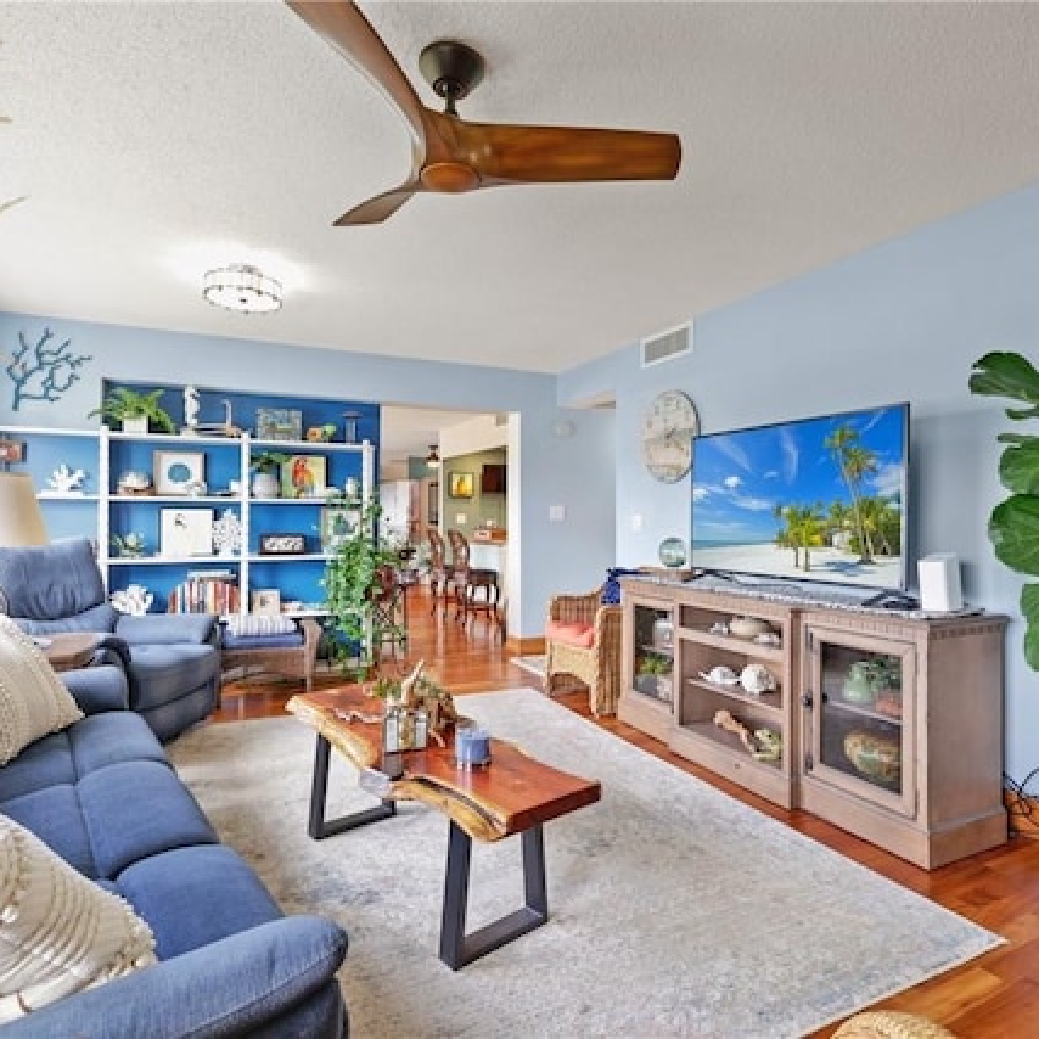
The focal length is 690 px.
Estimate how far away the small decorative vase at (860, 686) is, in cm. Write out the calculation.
Opposite edges: (859, 660), (859, 706)
Physical size ~ 17.9 cm
Size in pixels = 706 - 660 = 46 px
Depth = focal length * physical size / size in pixels = 690 * 17.9 / 46 = 268.5 cm
